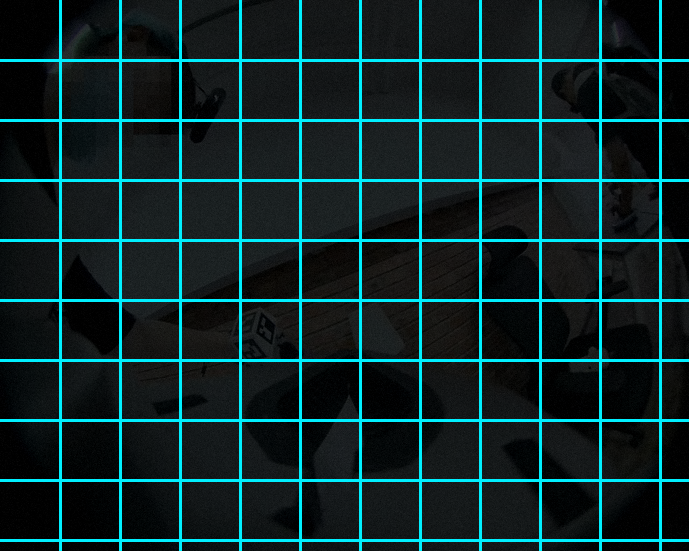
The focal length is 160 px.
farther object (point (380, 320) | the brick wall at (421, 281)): the brick wall at (421, 281)
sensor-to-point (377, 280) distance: 69 centimetres
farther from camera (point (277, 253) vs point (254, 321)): point (277, 253)
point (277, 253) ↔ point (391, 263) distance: 48 centimetres
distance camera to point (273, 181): 70 centimetres
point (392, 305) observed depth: 66 centimetres
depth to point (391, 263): 71 centimetres
